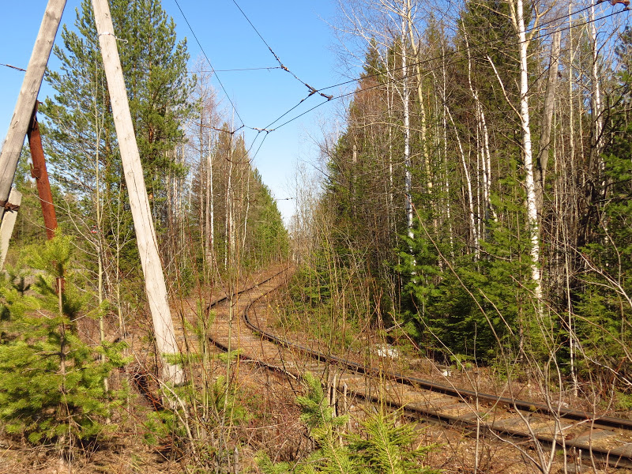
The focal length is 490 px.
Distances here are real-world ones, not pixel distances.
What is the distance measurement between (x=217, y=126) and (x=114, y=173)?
15396 millimetres

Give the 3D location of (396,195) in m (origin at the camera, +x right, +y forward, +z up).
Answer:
(2.67, 16.34, 1.38)

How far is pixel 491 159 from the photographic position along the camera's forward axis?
1938cm

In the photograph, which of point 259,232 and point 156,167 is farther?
point 259,232

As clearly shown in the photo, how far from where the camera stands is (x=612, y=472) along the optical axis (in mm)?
4180

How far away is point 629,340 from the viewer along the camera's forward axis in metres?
7.55

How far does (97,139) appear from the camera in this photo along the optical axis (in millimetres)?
7164

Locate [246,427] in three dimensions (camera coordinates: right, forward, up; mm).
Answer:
(-564, 4012, -1558)

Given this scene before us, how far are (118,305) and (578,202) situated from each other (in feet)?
30.7

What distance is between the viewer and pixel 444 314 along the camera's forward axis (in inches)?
448

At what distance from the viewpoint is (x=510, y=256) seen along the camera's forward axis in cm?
868

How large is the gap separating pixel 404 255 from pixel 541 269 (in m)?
3.28

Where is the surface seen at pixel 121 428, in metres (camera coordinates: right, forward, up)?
(-2.24, 5.66, -2.21)

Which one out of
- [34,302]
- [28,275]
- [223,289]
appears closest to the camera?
[223,289]

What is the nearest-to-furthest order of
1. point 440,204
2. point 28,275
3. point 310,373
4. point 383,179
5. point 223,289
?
1. point 310,373
2. point 223,289
3. point 28,275
4. point 440,204
5. point 383,179

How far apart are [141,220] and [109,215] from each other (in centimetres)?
283

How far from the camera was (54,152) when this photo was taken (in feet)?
43.0

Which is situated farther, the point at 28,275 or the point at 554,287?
the point at 554,287

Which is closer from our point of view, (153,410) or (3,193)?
(3,193)

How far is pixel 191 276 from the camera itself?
727 centimetres

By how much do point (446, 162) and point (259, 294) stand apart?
10031 mm

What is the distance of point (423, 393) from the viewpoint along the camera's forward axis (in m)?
7.12

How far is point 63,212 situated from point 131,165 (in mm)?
6167
